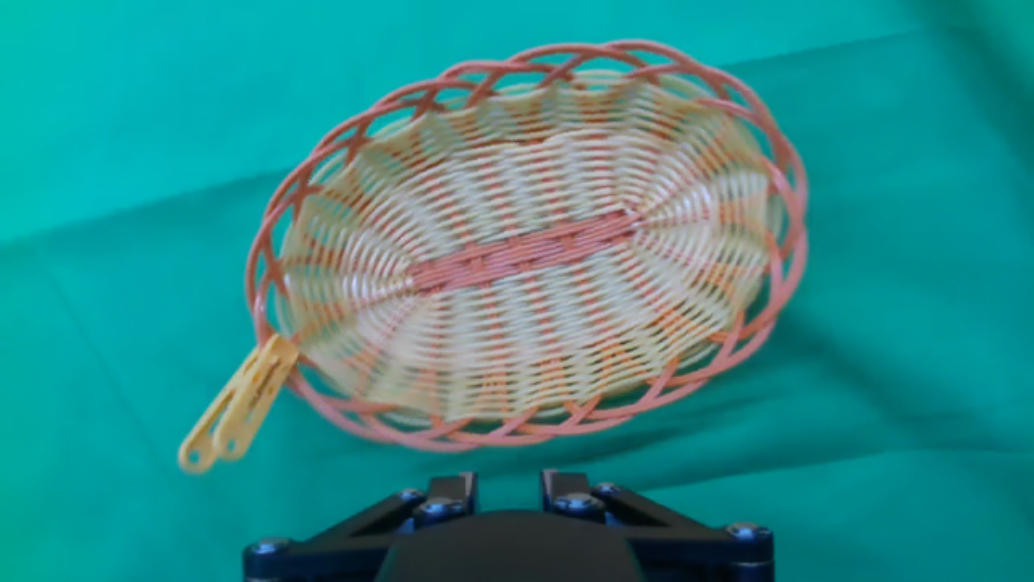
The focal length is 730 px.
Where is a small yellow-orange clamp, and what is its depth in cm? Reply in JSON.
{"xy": [238, 406], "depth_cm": 26.1}
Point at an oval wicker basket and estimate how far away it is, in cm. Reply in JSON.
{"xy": [533, 243], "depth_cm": 31.3}
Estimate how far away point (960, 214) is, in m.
0.30
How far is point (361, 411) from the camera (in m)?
0.29
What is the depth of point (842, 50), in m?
0.30
